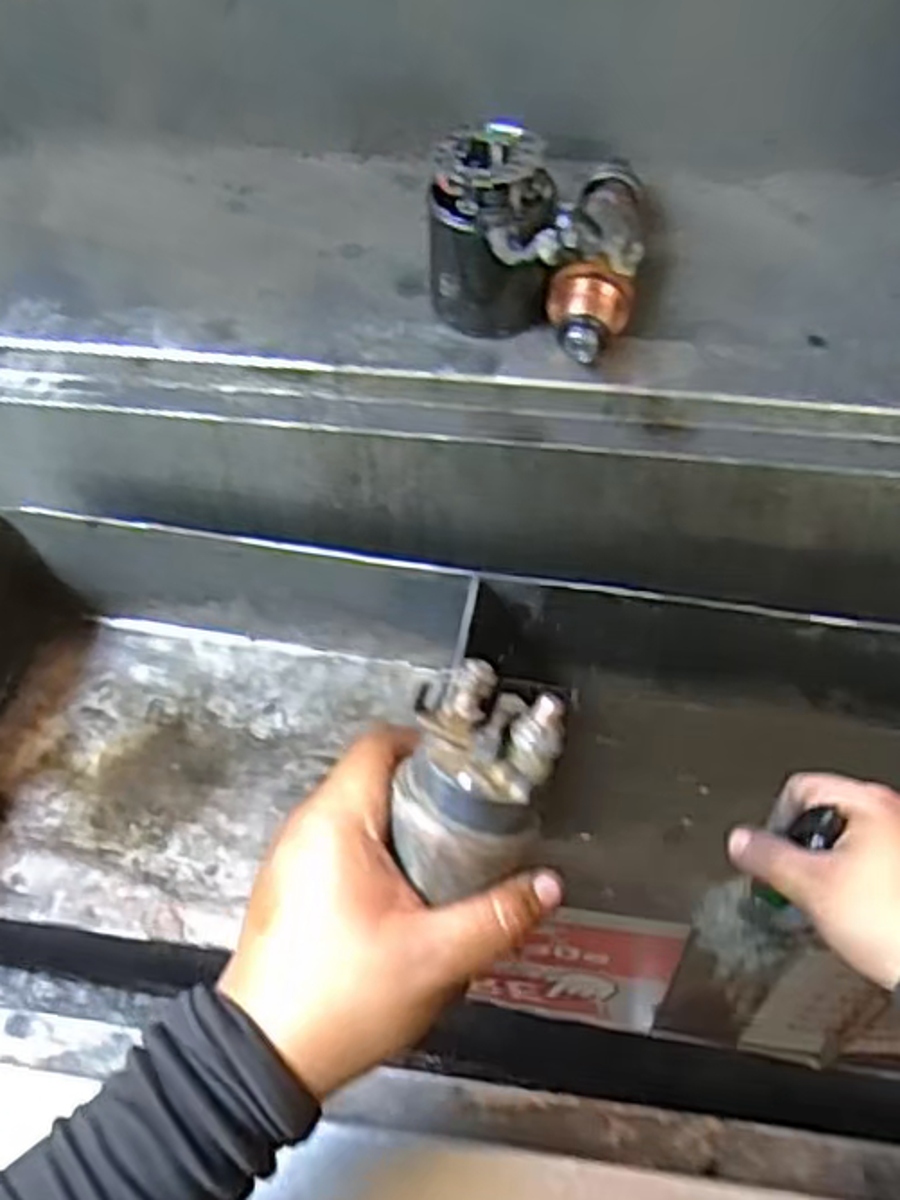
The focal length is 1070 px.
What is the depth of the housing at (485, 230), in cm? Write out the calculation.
Edge pixels: (492, 122), (492, 338)
Physical span ≈ 13.4 cm
Apparent span = 338 - 122 = 216 px
Depth = focal length * physical span / apparent span = 1070 * 13.4 / 216 = 66.4 cm
